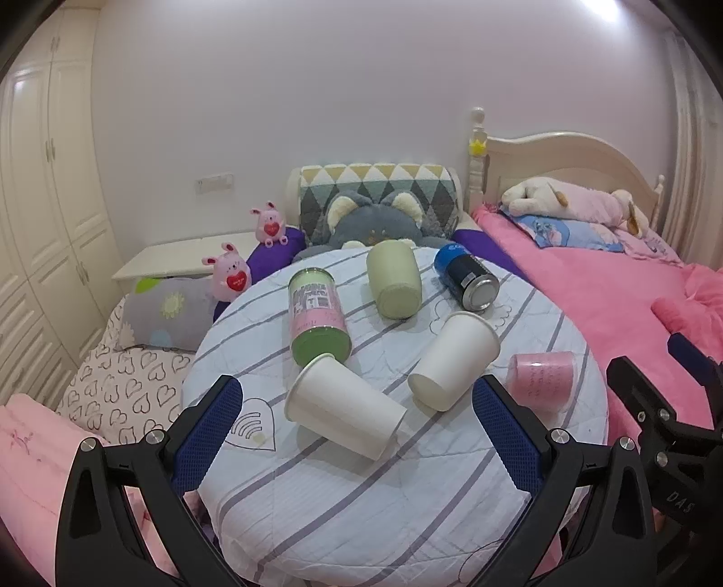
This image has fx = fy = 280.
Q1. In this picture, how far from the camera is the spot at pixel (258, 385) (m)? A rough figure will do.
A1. 0.28 meters

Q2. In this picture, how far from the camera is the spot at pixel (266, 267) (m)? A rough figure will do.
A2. 0.83 meters

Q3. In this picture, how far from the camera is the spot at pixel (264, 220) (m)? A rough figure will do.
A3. 0.91 meters

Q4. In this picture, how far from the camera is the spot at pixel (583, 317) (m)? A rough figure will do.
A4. 0.56 meters

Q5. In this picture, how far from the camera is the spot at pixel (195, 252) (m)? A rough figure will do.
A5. 1.22 meters

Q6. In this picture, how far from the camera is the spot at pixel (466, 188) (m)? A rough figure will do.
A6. 1.19 meters

